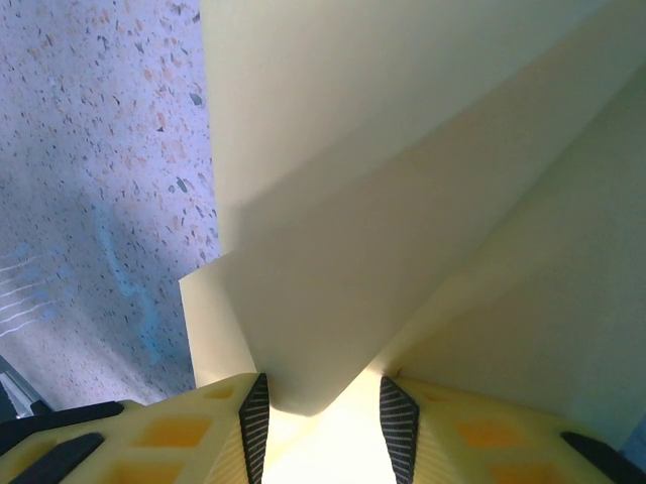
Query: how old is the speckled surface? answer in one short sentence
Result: i can't tell how old it is from a photo.
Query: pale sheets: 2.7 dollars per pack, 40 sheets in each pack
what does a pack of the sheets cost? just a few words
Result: 2.7 dollars per pack
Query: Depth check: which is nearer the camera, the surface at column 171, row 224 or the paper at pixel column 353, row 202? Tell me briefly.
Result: The closer one is the paper at pixel column 353, row 202.
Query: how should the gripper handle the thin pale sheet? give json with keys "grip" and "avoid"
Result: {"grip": "light pinch near an edge", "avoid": "pulling hard, which could tear or crumple it"}
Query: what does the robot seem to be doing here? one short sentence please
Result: it seems to be folding or handling a sheet of what looks like paper.
